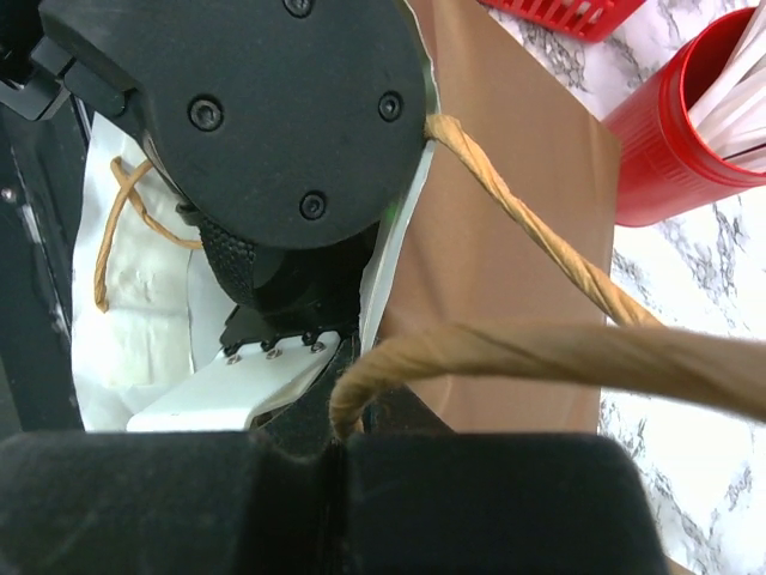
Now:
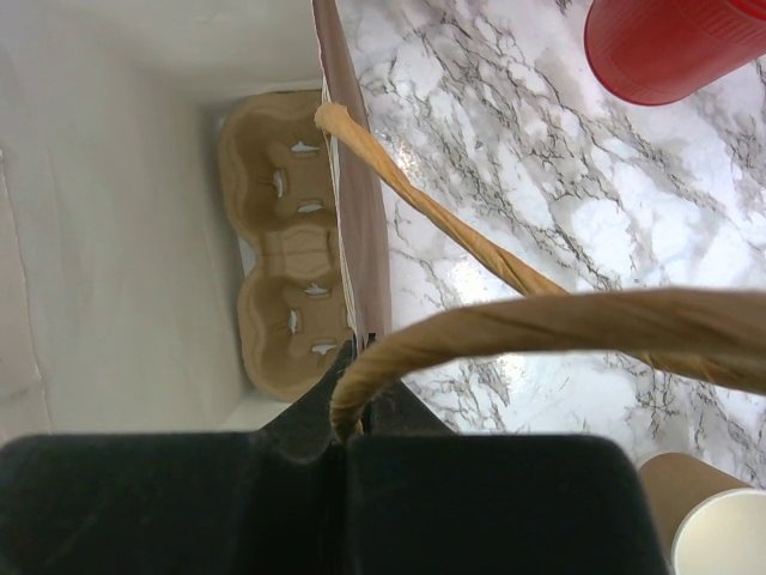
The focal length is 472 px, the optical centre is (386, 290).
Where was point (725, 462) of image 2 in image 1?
[679, 557]
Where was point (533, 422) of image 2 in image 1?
hidden
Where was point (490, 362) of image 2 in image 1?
hidden
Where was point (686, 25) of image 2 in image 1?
[654, 172]
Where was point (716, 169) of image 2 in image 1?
[678, 286]
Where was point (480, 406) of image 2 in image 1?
hidden
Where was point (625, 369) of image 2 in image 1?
hidden
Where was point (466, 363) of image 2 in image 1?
hidden
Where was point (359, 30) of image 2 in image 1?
hidden
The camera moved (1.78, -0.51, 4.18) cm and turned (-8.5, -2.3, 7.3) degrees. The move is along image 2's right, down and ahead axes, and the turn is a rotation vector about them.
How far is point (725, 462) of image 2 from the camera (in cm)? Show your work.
Match in image 1: (679, 557)
Lens distortion: small
Corrected for the turn = (679, 557) rotated by (8.5, 2.3, -7.3) degrees = (712, 439)
Parallax in y = 439 - 462 = -23 px
Pixels from centre = 439 - 290 = 149 px
Depth = (focal length * move down - pixels from centre * move ahead) / parallax = (472 * (-0.51) - 149 * 4.18) / (-23) = (-240.72 - 622.82) / (-23) = -863.54 / (-23) = 37.5 cm
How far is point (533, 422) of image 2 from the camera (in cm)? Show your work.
Match in image 1: hidden, so can't triangulate
Depth ≈ 38.3 cm
